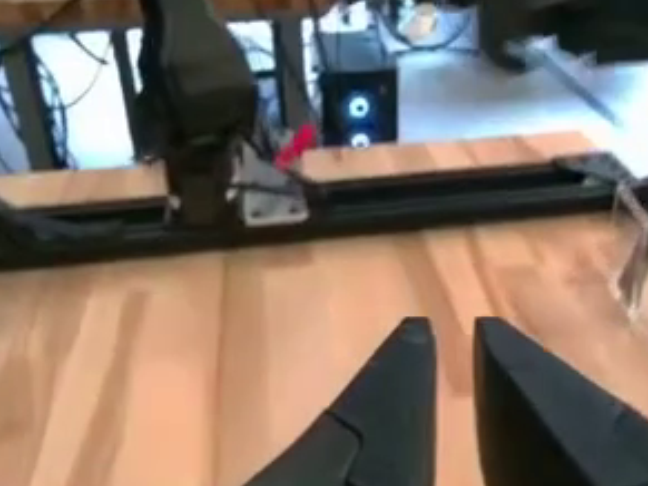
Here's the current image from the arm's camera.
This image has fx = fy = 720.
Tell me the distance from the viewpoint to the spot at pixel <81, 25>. 1501 mm
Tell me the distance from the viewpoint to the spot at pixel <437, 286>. 540 mm
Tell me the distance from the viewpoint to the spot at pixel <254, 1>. 1491 mm
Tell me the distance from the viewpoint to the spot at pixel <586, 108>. 2961 mm
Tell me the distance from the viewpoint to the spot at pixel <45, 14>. 1491 mm
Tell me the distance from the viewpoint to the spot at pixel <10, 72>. 1555 mm
